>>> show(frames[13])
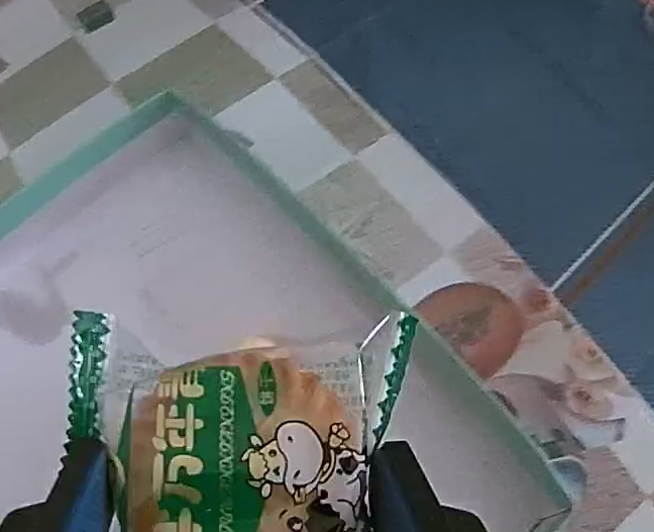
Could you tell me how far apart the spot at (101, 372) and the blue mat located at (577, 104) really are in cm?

24.9cm

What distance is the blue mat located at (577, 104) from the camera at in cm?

27.6cm

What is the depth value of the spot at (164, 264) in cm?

25.1cm

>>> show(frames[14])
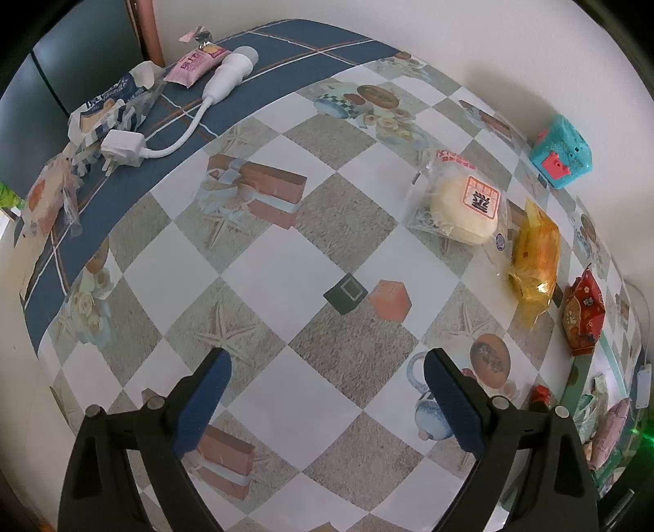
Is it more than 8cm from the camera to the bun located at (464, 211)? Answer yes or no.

yes

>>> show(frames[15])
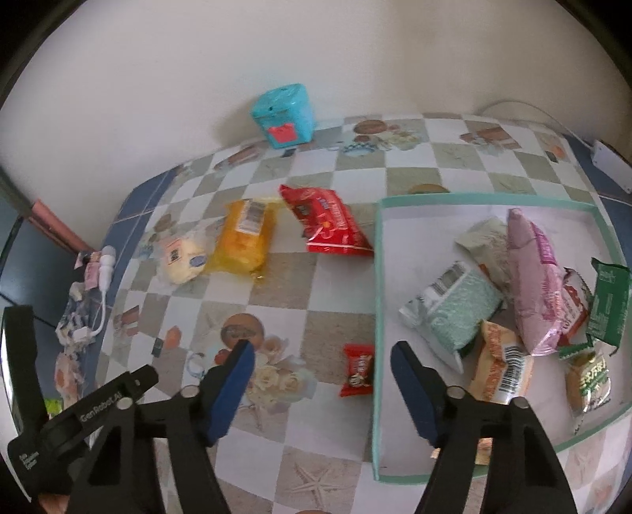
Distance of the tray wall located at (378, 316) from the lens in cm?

17.0cm

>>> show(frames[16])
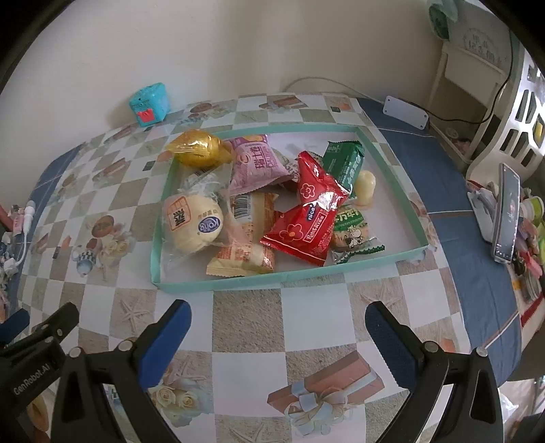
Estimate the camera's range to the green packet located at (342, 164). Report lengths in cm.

21.2cm

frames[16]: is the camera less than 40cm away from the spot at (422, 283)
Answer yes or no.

yes

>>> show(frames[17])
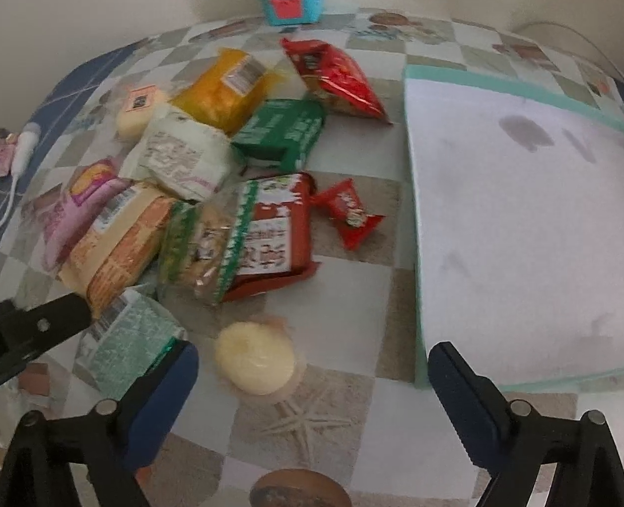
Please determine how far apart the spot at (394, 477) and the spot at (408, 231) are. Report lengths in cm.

13.9cm

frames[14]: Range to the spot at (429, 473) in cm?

13.8cm

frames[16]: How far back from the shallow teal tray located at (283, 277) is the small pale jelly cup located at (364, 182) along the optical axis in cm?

3.4cm

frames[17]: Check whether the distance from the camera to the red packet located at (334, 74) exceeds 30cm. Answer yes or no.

no

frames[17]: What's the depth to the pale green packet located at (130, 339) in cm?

13.9cm

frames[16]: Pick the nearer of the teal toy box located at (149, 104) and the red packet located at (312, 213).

the red packet

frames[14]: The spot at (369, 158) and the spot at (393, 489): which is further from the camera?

the spot at (369, 158)

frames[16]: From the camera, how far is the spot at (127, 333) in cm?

16.9cm

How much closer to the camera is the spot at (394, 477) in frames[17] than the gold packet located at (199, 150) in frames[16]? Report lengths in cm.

9.2cm

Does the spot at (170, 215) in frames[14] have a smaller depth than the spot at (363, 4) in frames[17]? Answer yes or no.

yes

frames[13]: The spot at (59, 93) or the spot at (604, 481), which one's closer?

the spot at (604, 481)

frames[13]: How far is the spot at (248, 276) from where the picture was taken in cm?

24.5cm

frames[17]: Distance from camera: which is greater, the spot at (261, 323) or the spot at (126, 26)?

the spot at (126, 26)

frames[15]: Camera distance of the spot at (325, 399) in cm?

17.8cm

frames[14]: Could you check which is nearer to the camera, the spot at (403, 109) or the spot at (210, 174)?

the spot at (210, 174)

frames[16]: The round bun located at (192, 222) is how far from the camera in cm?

16.9cm

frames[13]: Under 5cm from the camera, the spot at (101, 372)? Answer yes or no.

no

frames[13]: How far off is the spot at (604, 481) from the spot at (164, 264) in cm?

19.3cm

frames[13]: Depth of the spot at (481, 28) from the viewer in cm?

30.3cm

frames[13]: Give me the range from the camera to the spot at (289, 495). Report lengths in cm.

10.6cm

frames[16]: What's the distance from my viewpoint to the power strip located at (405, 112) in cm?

37.1cm

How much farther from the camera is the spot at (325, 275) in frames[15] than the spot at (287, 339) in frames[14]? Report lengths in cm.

7.1cm

